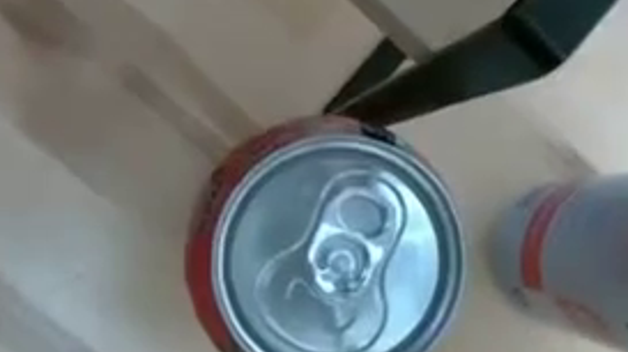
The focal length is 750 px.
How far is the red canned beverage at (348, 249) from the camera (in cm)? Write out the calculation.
Actual size ≈ 5.9 cm
Endpoints: (188, 271), (461, 234)
Size in pixels = sqrt((461 - 188)^2 + (271 - 234)^2) = 275 px
Depth = focal length * actual size / size in pixels = 750 * 5.9 / 275 = 16.1 cm
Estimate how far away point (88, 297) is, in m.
0.270
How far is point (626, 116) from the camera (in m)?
0.290
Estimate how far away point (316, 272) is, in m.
0.156
